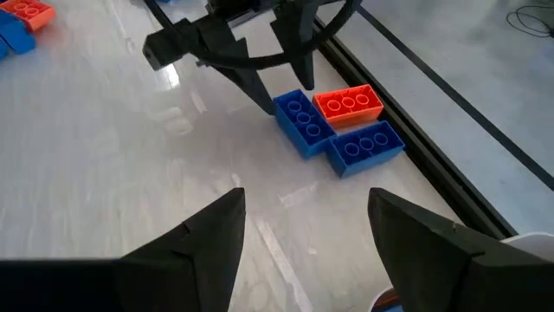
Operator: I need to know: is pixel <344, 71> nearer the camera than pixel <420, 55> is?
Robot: Yes
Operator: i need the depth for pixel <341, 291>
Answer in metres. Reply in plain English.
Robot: The estimated depth of pixel <341, 291> from the camera is 0.21 metres.
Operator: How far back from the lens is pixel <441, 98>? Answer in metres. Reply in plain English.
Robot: The camera depth at pixel <441, 98> is 1.62 metres.
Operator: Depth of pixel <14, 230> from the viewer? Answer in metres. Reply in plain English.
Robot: Pixel <14, 230> has a depth from the camera of 0.22 metres.
